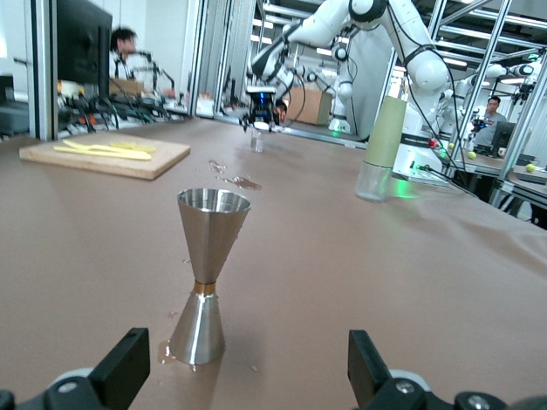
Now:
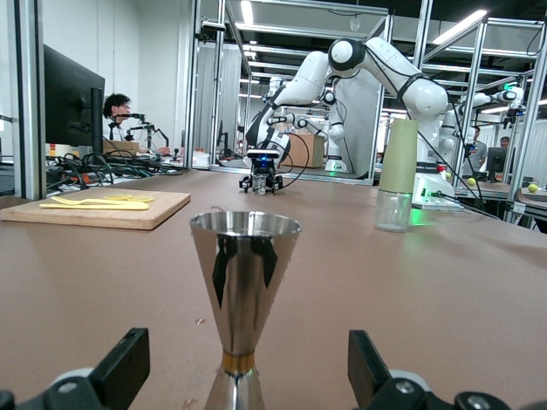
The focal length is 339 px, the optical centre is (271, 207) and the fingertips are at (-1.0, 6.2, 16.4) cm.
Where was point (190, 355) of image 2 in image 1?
[176, 284]
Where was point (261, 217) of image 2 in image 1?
[226, 195]
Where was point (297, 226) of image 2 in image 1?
[248, 204]
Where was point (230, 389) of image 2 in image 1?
[198, 304]
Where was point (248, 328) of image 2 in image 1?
[212, 267]
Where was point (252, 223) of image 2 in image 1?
[222, 196]
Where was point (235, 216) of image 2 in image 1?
[209, 193]
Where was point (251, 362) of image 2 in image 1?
[213, 289]
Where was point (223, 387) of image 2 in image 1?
[193, 303]
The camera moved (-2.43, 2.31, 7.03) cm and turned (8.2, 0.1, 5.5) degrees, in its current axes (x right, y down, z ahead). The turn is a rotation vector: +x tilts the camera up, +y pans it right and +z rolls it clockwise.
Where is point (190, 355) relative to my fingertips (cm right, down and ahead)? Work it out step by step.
Match in image 1: (176, 284)
Lens distortion: small
With the camera's turn undone = (176, 284) rotated by (-8.2, -0.1, -5.5) degrees = (182, 346)
Parallax in y = 346 - 355 = -9 px, too small to triangulate
Estimated depth ~ 23.3 cm
Right of the camera = (x - centre x) * depth / focal length = (190 - 271) * 23.3 / 339 = -5.6 cm
Down from the camera = (y - centre y) * depth / focal length = (355 - 207) * 23.3 / 339 = 10.2 cm
Offset = (right, down, depth) - fingertips = (-5.6, 10.2, 23.3) - (-1.0, 6.2, 16.4) = (-4.6, 4.0, 6.9) cm
Between the fingers? no
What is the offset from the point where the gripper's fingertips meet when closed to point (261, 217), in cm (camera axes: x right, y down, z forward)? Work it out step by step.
Match in image 1: (226, 195)
Lens distortion: small
With the camera's turn undone = (226, 195) rotated by (-8.2, -0.1, -5.5) degrees = (227, 248)
Parallax in x = 227 - 261 = -34 px
Pixels from centre = 227 - 271 = -44 px
Depth = (focal length * move right - pixels from centre * move ahead) / parallax = (339 * (-2.43) - (-44) * 7.03) / (-34) = (-823.77 - (-309.32)) / (-34) = -514.45 / (-34) = 15.1 cm
Right of the camera = (x - centre x) * depth / focal length = (261 - 271) * 15.1 / 339 = -0.4 cm
Down from the camera = (y - centre y) * depth / focal length = (217 - 207) * 15.1 / 339 = 0.4 cm
Offset = (right, down, depth) - fingertips = (-0.4, 0.4, 15.1) - (-1.0, 6.2, 16.4) = (0.6, -5.8, -1.3) cm
Between the fingers? no
